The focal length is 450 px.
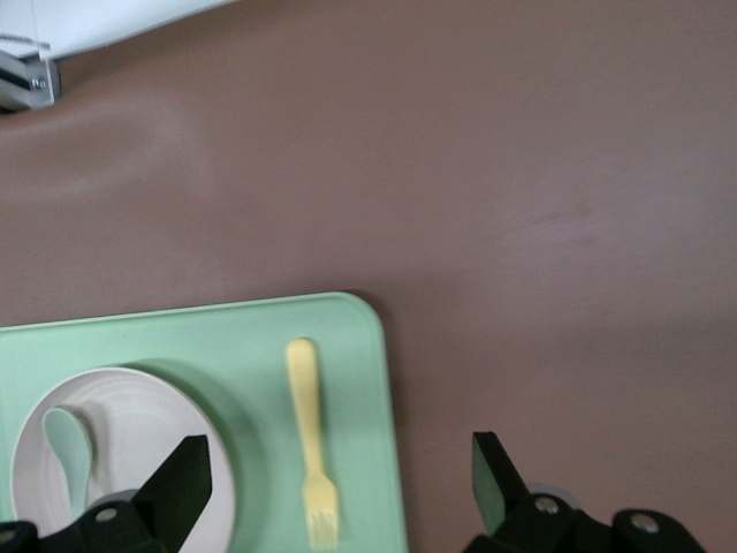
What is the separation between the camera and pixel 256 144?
1.139 ft

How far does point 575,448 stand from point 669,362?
8.6cm

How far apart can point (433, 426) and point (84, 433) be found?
0.940 feet

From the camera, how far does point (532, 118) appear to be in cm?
30.9

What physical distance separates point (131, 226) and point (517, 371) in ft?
1.071

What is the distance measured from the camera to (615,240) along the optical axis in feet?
0.989

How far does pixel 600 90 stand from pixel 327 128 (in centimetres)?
19.3

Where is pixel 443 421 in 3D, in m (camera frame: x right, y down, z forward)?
(0.053, 0.104, 0.325)

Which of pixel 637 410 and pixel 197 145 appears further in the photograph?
pixel 197 145

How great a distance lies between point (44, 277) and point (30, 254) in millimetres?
25

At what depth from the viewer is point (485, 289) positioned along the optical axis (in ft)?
1.042

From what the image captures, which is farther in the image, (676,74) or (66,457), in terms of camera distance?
(66,457)

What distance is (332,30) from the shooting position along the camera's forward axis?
1.096ft

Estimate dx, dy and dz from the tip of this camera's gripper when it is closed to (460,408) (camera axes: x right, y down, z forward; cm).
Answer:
(7.5, 3.5, 15.9)

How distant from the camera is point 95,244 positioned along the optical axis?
375 millimetres

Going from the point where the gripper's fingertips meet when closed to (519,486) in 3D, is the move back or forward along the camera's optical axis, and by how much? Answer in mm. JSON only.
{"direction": "back", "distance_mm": 49}

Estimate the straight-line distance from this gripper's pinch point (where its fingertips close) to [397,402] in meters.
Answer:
0.173

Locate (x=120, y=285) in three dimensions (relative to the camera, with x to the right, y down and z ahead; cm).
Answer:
(-21.1, 0.6, 37.1)

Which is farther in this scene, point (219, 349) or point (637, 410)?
point (219, 349)

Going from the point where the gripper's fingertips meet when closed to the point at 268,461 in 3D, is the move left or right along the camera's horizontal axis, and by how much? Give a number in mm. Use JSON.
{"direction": "left", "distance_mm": 69}

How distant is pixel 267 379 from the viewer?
34.7 cm

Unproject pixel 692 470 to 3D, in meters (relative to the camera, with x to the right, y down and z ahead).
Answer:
(0.215, 0.129, 0.295)

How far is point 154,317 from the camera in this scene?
0.364 metres

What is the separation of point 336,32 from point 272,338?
0.778 feet

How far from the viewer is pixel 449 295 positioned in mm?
322
